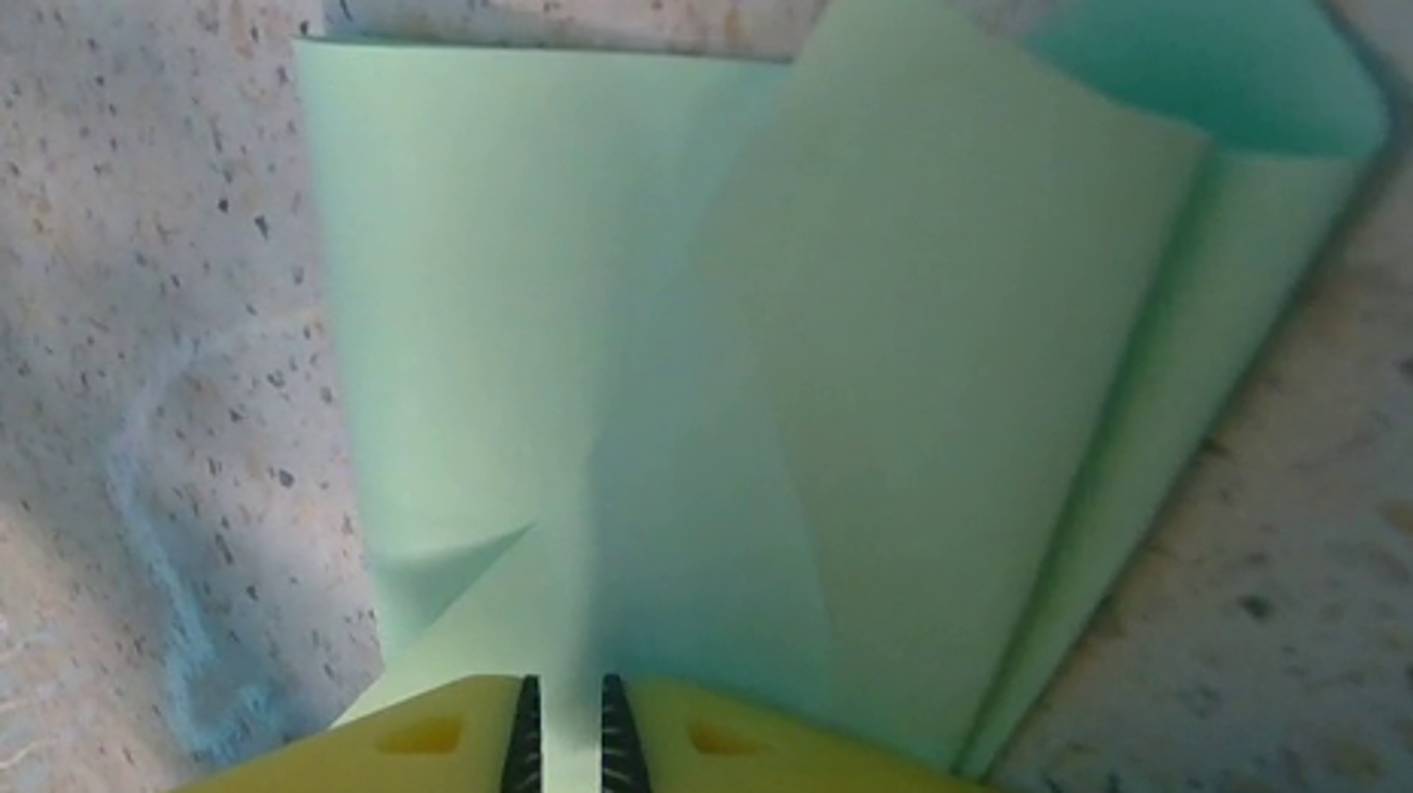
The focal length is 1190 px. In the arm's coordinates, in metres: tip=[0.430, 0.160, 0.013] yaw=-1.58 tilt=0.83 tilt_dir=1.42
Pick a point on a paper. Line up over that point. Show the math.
Paper: at (797, 341)
Going straight down, the gripper lands at: (625, 700)
Error right in the image ~ 0.015 m
Error up in the image ~ 0.036 m
Image right, in the arm's axes = (cos(yaw), sin(yaw)) = (cos(-1.58), sin(-1.58)) = (-0.009, -1.000)
Image up, in the arm's axes = (-sin(yaw), cos(yaw)) = (1.000, -0.009)
Move = error right * image right + error up * image up = 0.015 * (-0.009, -1.000) + 0.036 * (1.000, -0.009) = (0.036, -0.015) m
Goal = tip + move = (0.430, 0.160) + (0.036, -0.015) = (0.466, 0.145) m
Length of the move = sqrt(0.036**2 + (-0.015)**2) = 0.039 m
Lined up before the move (within 0.02 m)? 0.039 >= 0.02, so no
